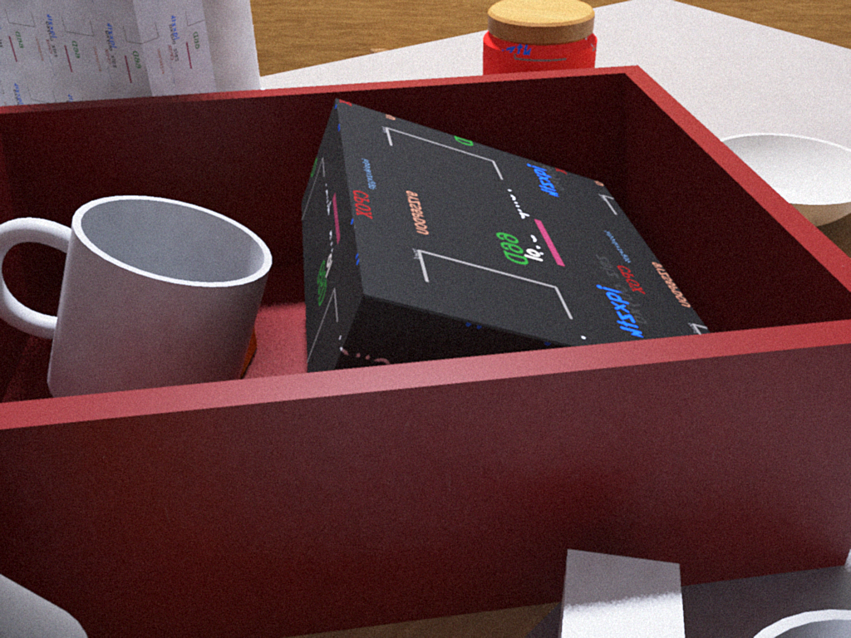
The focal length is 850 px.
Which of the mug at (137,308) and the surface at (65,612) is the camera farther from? mug at (137,308)
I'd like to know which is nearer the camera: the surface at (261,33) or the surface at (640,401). surface at (640,401)
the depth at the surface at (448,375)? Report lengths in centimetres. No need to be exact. 28
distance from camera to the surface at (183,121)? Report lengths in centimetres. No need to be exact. 51
